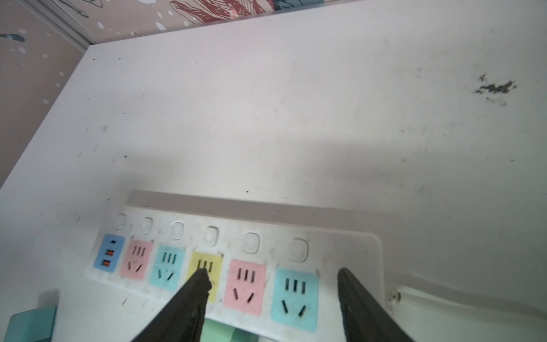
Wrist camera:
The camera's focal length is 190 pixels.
Width of the free pink socket at (244, 295) please. (Unit: cm) Use a full sentence. Width-wise, the free pink socket at (244, 295) comes in at 3.3 cm.
How far off is the white square socket block at (310, 250) from whoever took this picture? (Unit: cm) Use a full sentence. In camera coordinates, the white square socket block at (310, 250) has a depth of 15.1 cm.
